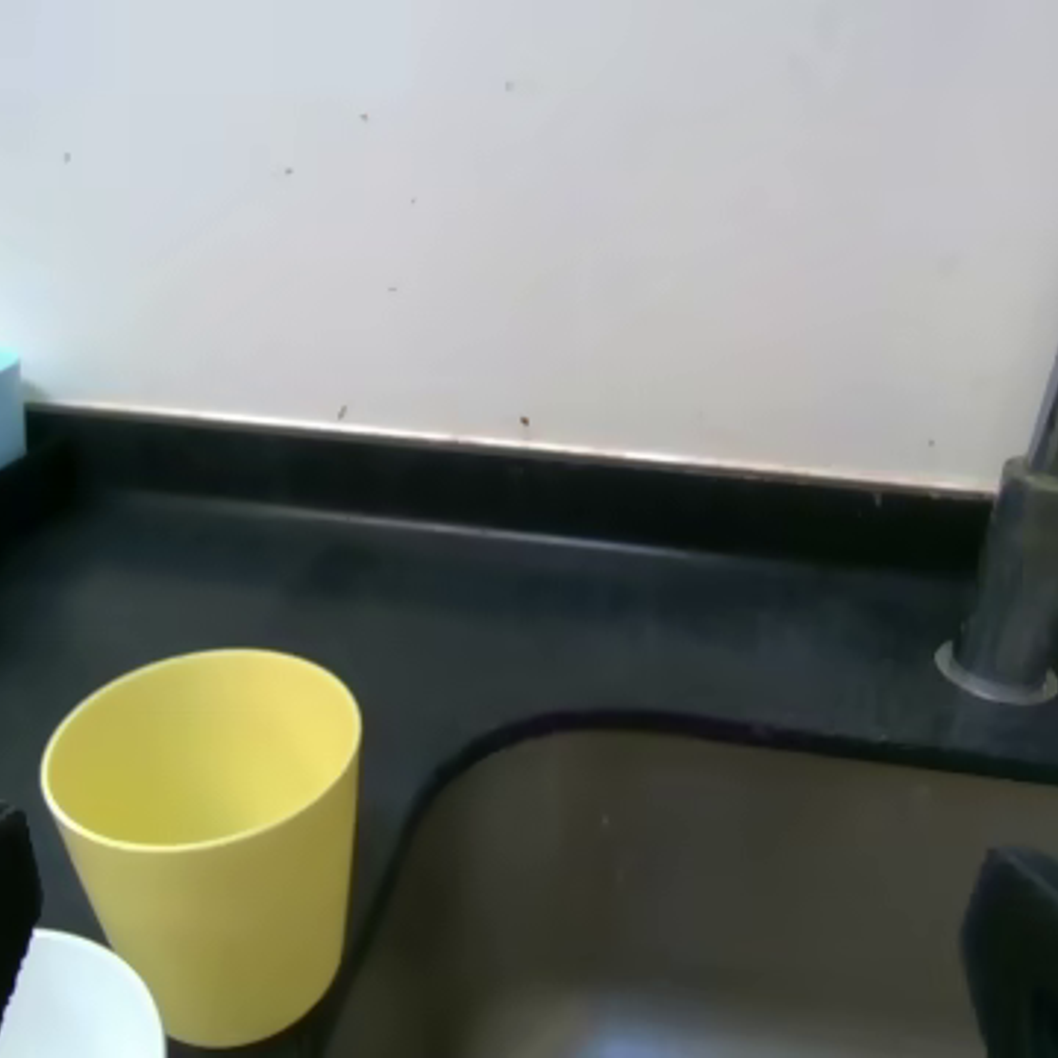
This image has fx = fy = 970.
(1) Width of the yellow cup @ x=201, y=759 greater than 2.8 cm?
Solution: yes
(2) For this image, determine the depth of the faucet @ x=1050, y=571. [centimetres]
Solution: About 37.6 cm.
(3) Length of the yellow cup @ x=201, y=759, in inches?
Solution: 4.0 in.
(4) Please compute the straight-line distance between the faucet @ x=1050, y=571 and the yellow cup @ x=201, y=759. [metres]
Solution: 0.322 m or so.
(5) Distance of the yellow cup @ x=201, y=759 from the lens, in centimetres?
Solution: Close to 27.5 cm.
